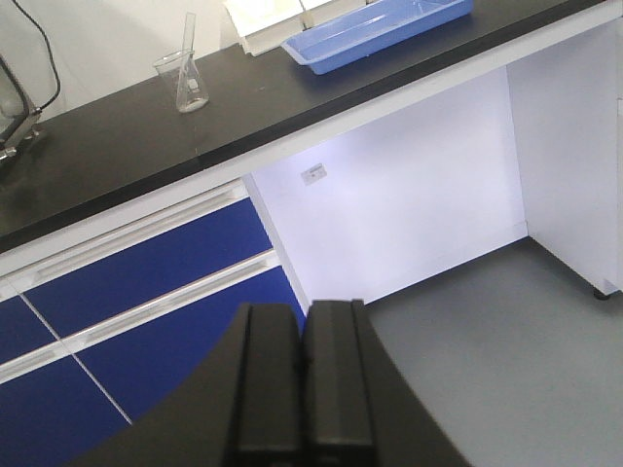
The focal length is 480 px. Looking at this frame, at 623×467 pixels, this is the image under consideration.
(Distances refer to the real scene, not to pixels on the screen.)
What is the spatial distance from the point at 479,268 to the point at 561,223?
0.840 ft

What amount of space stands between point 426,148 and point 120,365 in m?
0.857

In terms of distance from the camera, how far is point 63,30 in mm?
1258

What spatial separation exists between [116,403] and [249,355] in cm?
95.5

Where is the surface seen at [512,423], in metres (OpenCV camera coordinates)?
(0.435, 0.438, 1.015)

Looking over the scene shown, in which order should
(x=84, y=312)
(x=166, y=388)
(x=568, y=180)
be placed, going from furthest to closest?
(x=568, y=180), (x=166, y=388), (x=84, y=312)

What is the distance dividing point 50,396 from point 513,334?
3.347ft

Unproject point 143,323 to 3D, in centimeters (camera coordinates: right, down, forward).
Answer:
(-28.4, 19.3, 85.2)

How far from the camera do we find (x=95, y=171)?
2.679ft

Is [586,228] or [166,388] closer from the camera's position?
[166,388]

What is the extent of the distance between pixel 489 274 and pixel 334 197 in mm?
510

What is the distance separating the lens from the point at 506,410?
104.2cm

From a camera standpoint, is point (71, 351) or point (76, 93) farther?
point (76, 93)

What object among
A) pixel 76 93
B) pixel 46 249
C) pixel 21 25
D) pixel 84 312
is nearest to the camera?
pixel 46 249

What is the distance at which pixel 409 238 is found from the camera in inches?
52.85

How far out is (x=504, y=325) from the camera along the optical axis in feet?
3.973

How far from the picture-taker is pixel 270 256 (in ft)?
2.780

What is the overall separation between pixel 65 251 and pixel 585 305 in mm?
1154

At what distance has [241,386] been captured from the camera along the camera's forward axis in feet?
0.278

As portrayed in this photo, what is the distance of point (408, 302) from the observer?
4.511 feet

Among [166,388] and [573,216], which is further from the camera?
[573,216]

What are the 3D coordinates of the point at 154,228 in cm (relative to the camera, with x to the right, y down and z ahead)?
(-24.2, 2.2, 77.5)

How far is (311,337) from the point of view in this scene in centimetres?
9.7
